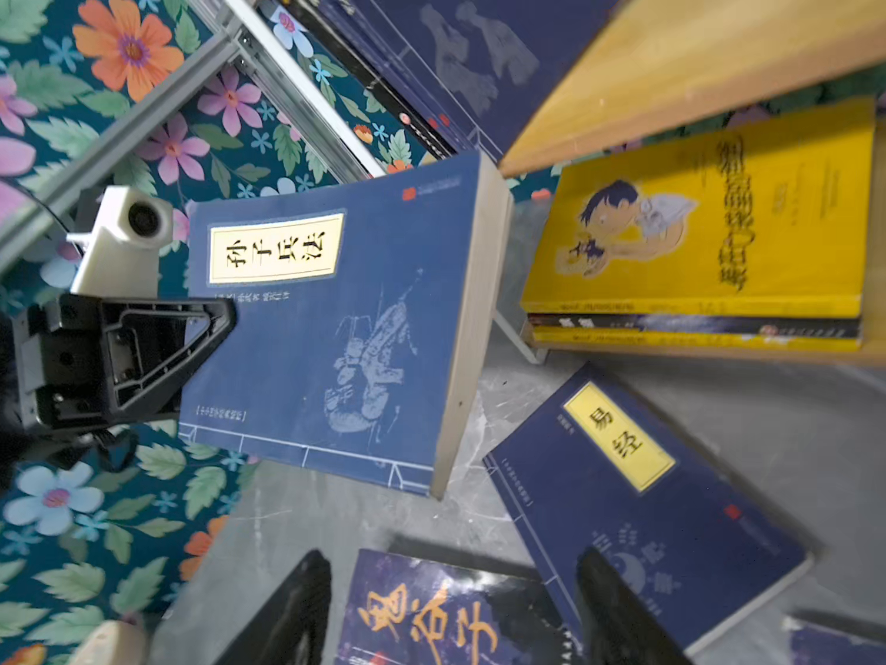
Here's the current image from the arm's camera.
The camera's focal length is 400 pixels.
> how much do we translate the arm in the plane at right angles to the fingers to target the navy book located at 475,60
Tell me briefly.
I'd say 0.7 in right and 4.6 in up.
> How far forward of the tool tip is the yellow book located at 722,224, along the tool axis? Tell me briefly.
Something like 8.2 in.
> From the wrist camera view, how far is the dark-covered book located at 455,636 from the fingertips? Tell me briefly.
approx 9.7 in
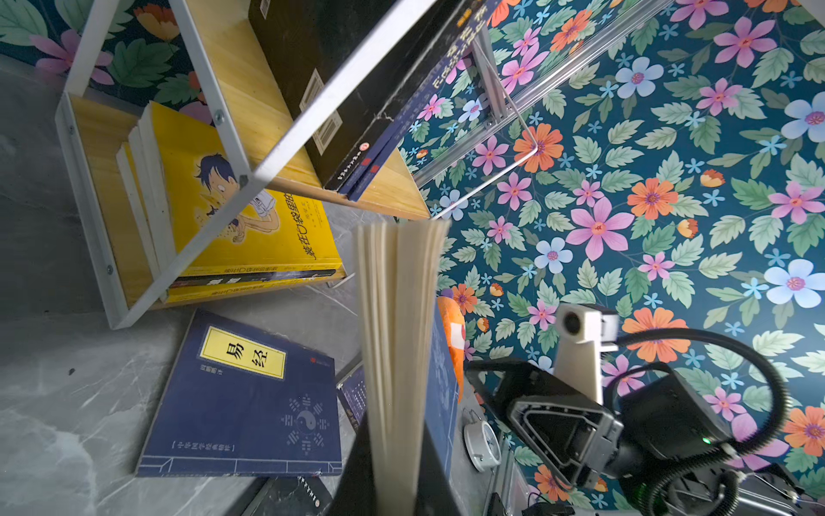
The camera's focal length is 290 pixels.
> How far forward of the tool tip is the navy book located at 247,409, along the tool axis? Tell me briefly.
Something like 5.3 in.
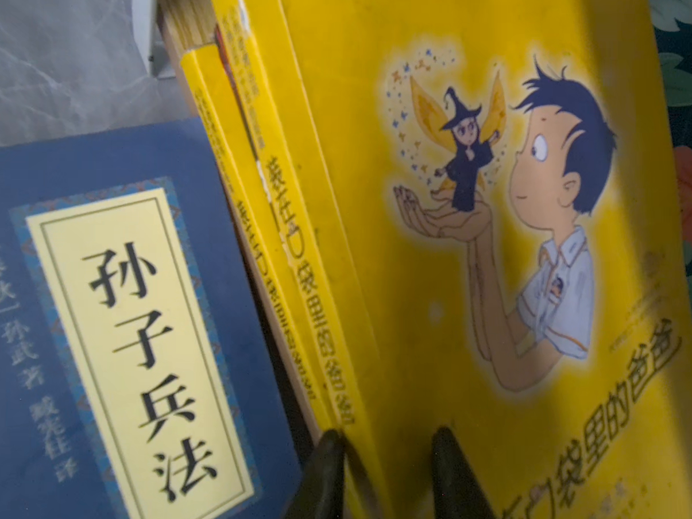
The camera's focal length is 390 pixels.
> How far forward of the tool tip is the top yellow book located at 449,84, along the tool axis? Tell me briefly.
Something like 1.6 in.
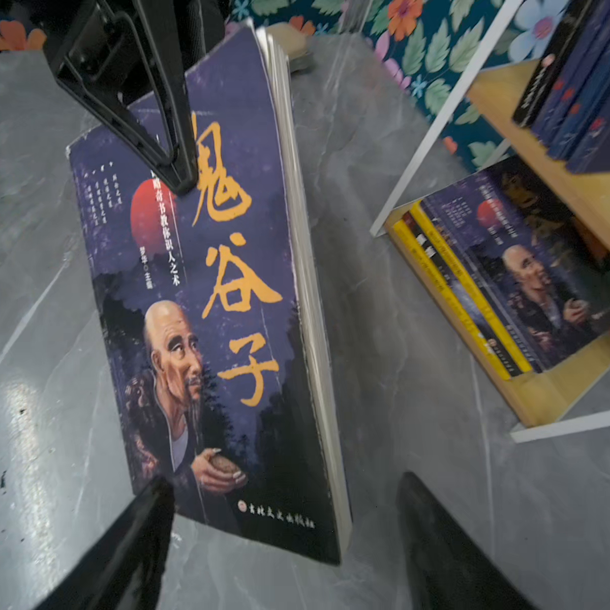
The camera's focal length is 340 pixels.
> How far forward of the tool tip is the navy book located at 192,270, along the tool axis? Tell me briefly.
Something like 3.7 in.
